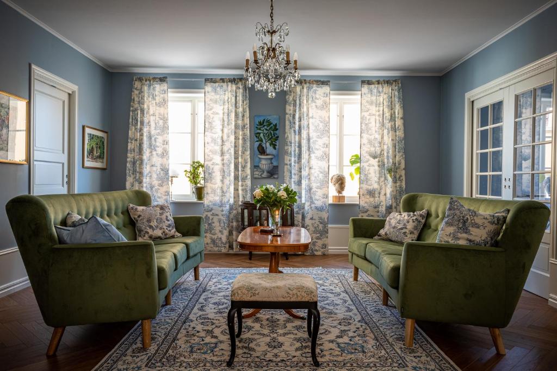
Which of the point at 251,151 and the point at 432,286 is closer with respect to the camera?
the point at 432,286

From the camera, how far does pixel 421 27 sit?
13.0 feet

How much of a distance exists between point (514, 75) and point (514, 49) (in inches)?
11.7

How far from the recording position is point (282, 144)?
5.55 metres

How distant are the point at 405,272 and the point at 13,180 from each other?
3670 millimetres

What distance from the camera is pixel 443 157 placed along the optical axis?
5.60 m

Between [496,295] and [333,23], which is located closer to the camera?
[496,295]

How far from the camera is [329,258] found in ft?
16.9

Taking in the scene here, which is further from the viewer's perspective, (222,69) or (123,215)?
(222,69)

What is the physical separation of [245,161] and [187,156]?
98 cm

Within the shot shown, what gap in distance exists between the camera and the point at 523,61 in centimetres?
378

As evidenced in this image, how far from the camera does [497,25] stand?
12.7 feet

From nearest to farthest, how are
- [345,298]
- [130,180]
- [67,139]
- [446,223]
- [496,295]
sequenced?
[496,295] → [446,223] → [345,298] → [67,139] → [130,180]

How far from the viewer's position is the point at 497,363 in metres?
2.16

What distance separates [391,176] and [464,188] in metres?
1.01

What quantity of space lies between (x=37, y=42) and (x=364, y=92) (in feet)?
13.9

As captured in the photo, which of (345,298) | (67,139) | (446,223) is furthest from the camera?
(67,139)

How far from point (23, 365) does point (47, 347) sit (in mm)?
231

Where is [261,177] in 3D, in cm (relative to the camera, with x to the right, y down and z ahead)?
(-25, -12, 553)

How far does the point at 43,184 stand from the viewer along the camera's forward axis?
4074 millimetres

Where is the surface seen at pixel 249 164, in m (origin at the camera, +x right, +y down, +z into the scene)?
(-0.44, -0.32, 5.50)

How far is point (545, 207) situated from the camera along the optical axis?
224 centimetres

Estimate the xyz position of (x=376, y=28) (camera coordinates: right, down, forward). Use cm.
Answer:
(108, -173, 400)
